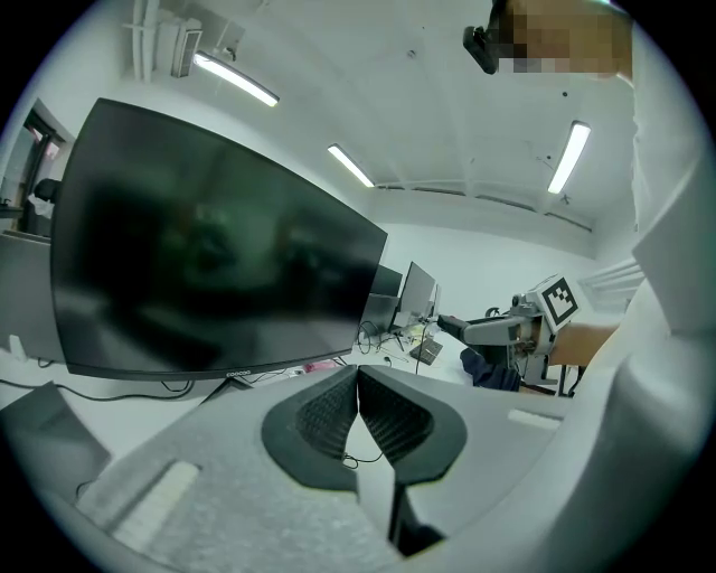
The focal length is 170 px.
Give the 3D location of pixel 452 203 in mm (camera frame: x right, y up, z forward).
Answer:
(2205, 1882, 3412)

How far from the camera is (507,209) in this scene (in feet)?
8.98

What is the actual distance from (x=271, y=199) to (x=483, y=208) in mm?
4299

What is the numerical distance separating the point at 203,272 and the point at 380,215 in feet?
15.26

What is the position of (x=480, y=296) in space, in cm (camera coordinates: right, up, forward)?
(238.3, -23.8, 285.6)

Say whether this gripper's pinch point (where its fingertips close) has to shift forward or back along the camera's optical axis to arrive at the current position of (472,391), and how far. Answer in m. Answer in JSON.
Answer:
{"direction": "back", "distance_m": 0.053}

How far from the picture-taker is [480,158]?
2146mm

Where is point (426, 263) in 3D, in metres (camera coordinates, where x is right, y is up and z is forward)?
(1.515, 0.445, 3.537)

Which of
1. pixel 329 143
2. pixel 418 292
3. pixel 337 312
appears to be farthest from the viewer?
pixel 329 143

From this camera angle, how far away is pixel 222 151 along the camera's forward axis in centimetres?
15.1

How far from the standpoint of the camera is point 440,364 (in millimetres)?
799

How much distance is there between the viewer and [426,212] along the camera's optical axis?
146.31 inches

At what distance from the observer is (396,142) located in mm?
2546

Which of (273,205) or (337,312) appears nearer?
(273,205)

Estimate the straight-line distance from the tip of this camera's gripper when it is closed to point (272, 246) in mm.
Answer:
226

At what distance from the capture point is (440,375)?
2.215ft

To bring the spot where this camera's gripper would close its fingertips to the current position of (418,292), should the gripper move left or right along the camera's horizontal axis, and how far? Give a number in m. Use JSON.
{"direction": "right", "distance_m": 0.367}

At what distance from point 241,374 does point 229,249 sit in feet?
0.74

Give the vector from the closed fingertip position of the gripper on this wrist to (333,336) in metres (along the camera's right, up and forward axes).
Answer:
(-0.068, -0.079, 0.300)

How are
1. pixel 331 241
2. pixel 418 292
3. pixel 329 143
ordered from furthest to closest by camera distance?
1. pixel 329 143
2. pixel 418 292
3. pixel 331 241

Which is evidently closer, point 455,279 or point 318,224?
point 318,224

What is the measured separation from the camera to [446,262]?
3.31 m

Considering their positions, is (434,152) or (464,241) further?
(464,241)

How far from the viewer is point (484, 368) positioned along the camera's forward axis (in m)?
0.55

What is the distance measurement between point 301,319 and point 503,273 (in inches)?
148.46

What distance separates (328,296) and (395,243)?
3.92 metres

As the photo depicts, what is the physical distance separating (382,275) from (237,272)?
1213 mm
